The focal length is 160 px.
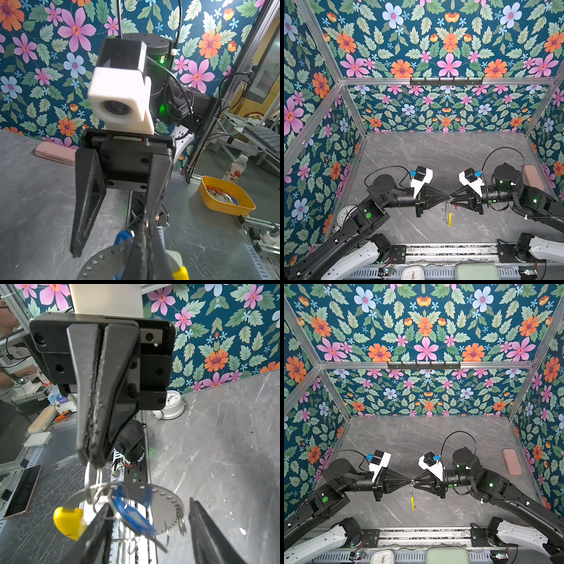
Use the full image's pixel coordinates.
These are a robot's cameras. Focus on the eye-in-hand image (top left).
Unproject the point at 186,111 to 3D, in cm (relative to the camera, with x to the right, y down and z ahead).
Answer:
(8.5, -4.8, 27.8)

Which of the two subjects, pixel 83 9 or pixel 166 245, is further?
pixel 83 9

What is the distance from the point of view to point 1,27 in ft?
2.04

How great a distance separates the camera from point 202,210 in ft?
2.17

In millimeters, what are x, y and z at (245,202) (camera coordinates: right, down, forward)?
(511, 282, 721)

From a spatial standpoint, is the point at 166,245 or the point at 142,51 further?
the point at 166,245

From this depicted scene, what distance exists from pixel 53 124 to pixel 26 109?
12.5 cm

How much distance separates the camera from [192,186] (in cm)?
78.2

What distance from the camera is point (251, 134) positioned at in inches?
20.41

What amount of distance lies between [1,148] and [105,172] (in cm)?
65.6

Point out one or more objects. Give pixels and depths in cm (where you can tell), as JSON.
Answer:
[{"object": "orange bin", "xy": [224, 196], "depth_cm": 75.7}, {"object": "blue tag", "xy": [123, 236]}]

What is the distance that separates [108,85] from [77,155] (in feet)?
0.29

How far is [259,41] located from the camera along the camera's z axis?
1.856 ft

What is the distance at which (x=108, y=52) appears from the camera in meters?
0.10

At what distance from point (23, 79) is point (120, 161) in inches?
29.60

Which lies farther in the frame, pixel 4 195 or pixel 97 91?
pixel 4 195

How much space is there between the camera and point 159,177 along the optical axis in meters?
0.14

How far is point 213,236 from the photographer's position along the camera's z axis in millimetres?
564
